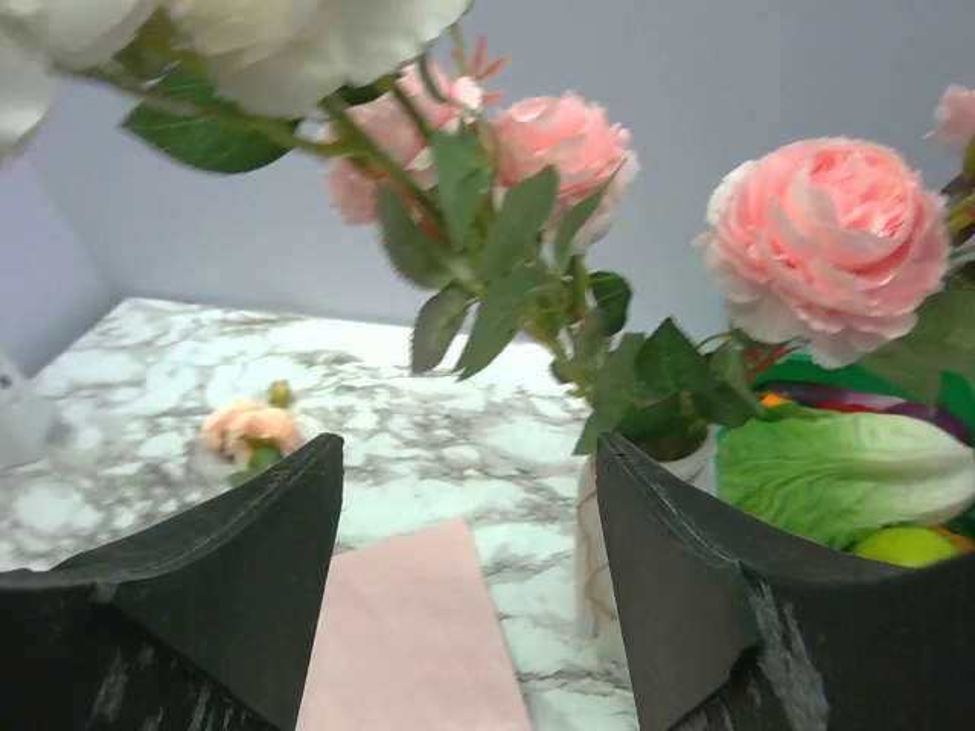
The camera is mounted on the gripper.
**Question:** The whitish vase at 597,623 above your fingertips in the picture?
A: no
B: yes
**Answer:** A

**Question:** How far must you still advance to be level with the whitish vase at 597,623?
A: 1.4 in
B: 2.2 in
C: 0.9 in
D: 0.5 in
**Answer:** B

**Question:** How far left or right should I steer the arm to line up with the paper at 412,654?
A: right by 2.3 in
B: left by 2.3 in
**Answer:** B

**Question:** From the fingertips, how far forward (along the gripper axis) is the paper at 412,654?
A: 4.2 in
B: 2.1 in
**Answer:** B

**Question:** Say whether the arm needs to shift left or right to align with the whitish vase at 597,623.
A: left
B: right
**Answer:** B

